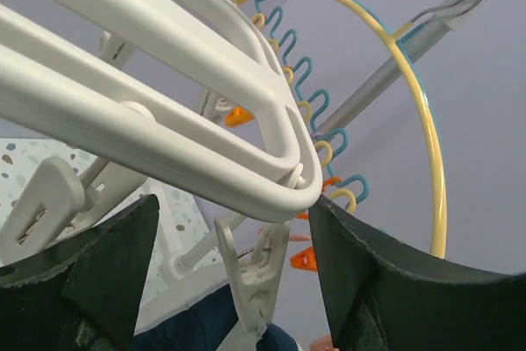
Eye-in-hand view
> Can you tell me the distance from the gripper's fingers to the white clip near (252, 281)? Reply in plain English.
Distance from the fingertips to the white clip near (252, 281): 3.4 cm.
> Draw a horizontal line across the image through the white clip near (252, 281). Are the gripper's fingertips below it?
No.
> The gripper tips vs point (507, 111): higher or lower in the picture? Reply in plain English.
In the picture, the gripper tips appear lower than point (507, 111).
